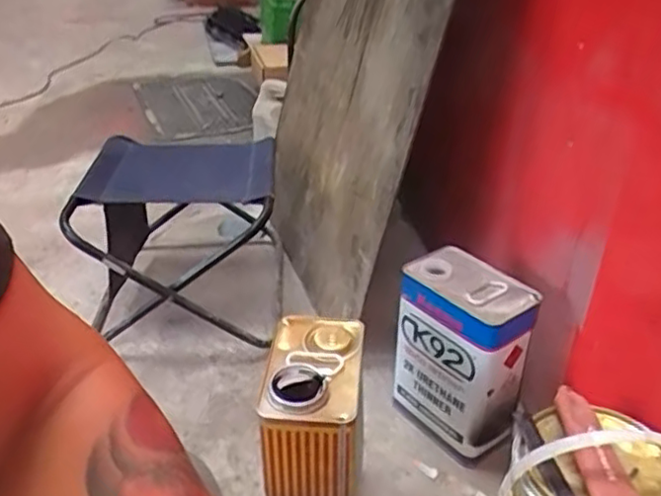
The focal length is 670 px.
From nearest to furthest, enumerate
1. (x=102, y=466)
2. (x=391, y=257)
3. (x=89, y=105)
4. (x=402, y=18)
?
(x=102, y=466) → (x=402, y=18) → (x=391, y=257) → (x=89, y=105)

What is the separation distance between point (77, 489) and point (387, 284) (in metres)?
1.261

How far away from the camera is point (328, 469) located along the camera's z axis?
69.3 cm

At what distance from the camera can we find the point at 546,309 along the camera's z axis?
878mm

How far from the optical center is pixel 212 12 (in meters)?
2.451

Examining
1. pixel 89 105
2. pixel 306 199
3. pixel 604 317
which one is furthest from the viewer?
pixel 89 105

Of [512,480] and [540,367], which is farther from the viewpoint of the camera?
[540,367]

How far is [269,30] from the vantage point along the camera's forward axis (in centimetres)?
154.0

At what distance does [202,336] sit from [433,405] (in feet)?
1.356

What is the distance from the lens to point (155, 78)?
2.171 meters

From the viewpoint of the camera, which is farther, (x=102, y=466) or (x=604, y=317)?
(x=604, y=317)

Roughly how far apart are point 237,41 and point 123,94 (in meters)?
0.449

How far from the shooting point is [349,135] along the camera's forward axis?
3.361ft

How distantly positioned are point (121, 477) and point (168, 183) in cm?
86.5

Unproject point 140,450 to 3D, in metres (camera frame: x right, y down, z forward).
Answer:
(-0.081, 0.086, 0.285)

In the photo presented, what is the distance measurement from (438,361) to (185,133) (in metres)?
1.143

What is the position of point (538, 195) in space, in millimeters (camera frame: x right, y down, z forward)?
(293, -74, 937)

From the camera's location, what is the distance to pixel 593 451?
2.073 ft

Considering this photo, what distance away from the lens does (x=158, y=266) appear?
1304mm

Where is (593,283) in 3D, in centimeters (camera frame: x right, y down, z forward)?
(36.3, 4.8, 92.0)

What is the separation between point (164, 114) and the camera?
6.206 ft

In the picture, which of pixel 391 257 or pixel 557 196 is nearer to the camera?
pixel 557 196

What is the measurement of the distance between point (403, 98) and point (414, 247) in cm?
56.4
